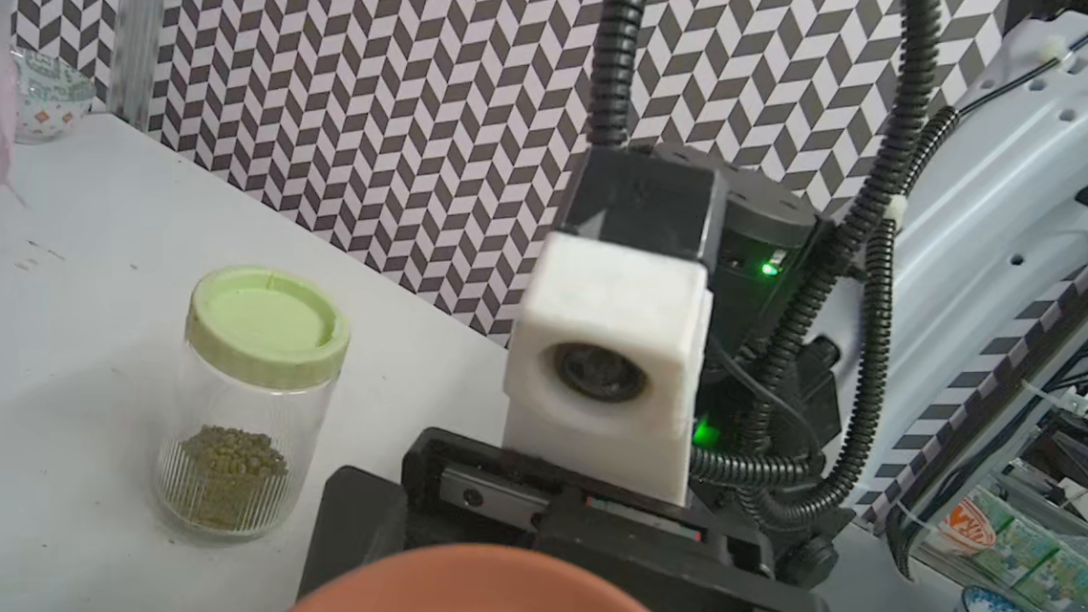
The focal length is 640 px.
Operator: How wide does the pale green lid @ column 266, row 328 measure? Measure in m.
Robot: 0.078 m
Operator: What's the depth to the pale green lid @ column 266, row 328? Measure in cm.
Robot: 32.3 cm
